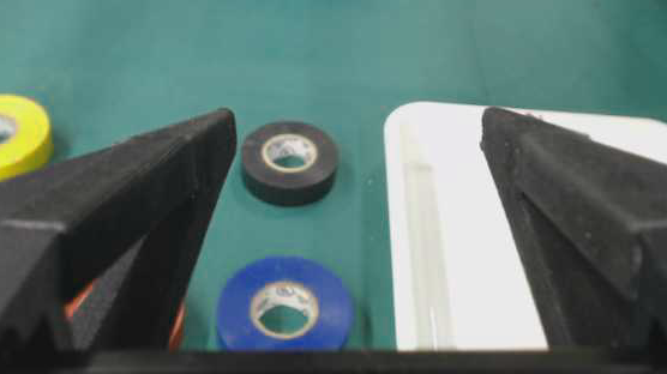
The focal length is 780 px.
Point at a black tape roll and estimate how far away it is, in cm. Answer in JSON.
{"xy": [288, 157], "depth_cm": 53.8}
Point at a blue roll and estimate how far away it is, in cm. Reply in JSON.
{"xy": [296, 283], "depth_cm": 43.8}
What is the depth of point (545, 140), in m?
0.122
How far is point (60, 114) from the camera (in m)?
0.545
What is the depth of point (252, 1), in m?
0.693
